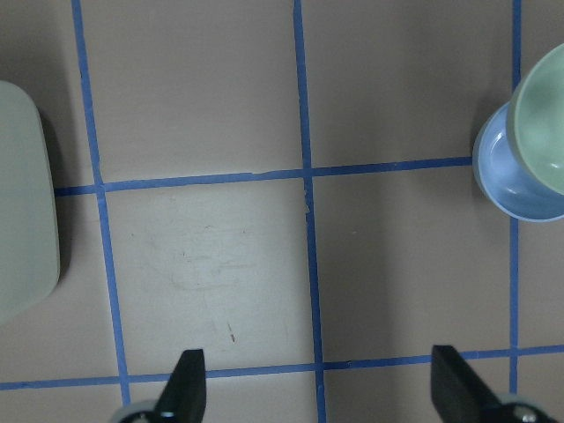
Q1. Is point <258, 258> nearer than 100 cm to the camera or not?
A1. Yes

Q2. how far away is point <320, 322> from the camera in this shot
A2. 49.5 cm

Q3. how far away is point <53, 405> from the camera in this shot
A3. 50.9 cm

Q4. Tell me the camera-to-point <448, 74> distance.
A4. 45.3 cm

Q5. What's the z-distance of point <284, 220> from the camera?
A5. 47.6 cm

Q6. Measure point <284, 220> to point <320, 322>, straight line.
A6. 13.3 cm

